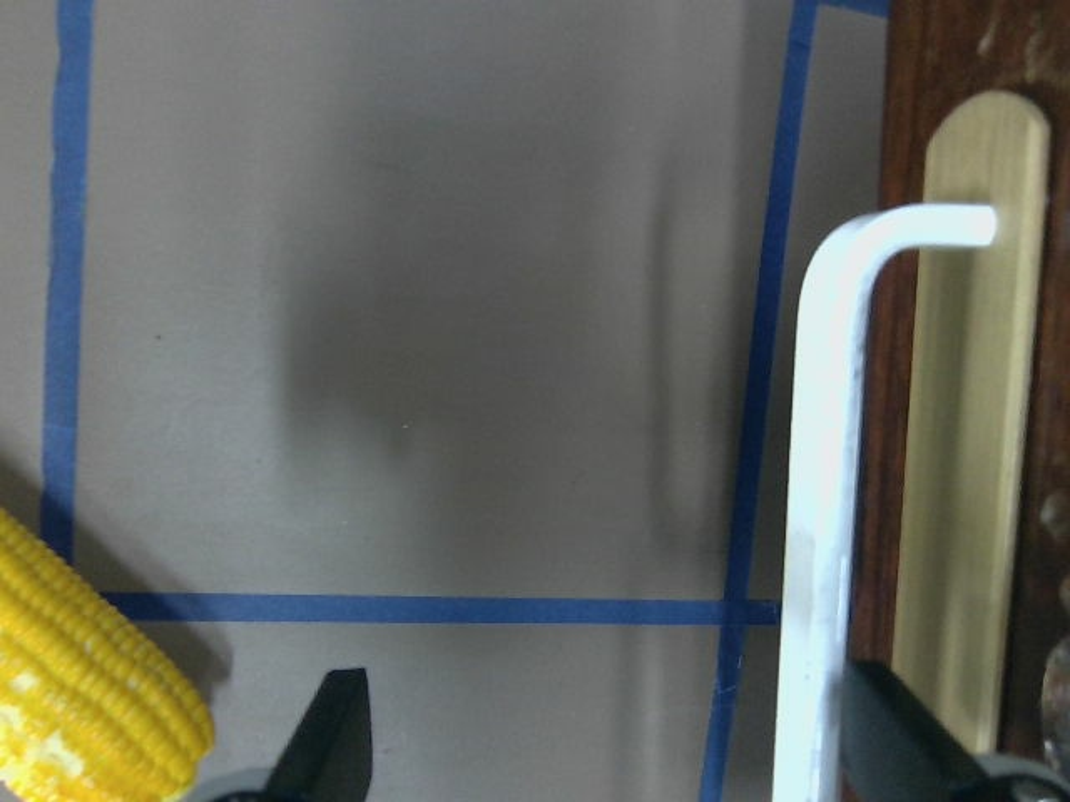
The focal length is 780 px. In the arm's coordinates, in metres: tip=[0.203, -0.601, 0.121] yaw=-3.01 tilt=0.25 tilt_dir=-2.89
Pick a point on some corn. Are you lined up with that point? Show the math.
Corn: pixel (102, 719)
Where the gripper would land: (492, 533)
Error right in the picture ≈ -0.121 m
Error up in the picture ≈ -0.034 m
Picture right, in the arm's axes = (cos(yaw), sin(yaw)) = (cos(-3.01), sin(-3.01)) = (-0.991, -0.131)
Picture up, in the arm's axes = (-sin(yaw), cos(yaw)) = (0.131, -0.991)
Move = error right × picture right + error up × picture up = -0.121 × (-0.991, -0.131) + (-0.034) × (0.131, -0.991) = (0.115, 0.050) m
Goal = tip + move = (0.203, -0.601) + (0.115, 0.050) = (0.318, -0.551) m
Distance to move = √(0.115² + 0.050²) = 0.125 m
Lined up (within 0.02 m)? 0.125 ≥ 0.02, so no
